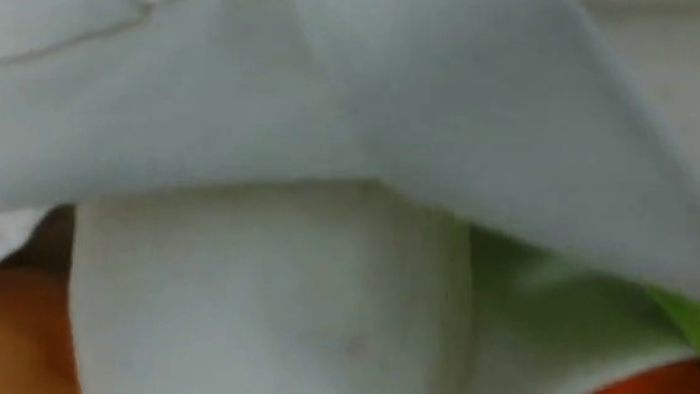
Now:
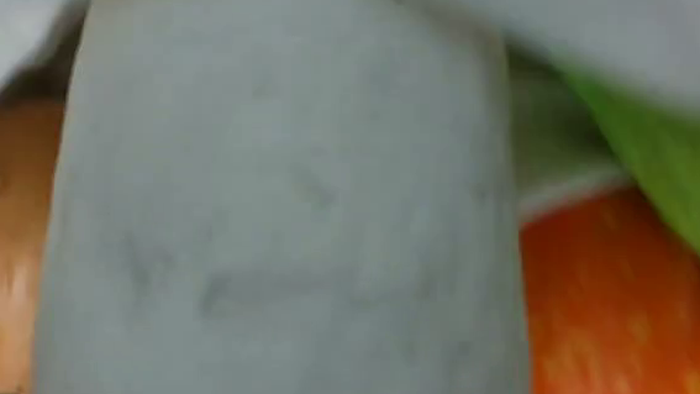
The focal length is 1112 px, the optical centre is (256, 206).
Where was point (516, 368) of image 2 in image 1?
moved
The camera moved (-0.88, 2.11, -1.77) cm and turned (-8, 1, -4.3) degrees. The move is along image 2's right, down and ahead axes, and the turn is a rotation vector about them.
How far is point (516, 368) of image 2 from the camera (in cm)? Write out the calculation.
Match in image 1: it moved, so can't triangulate
Depth by eye: about 10.4 cm
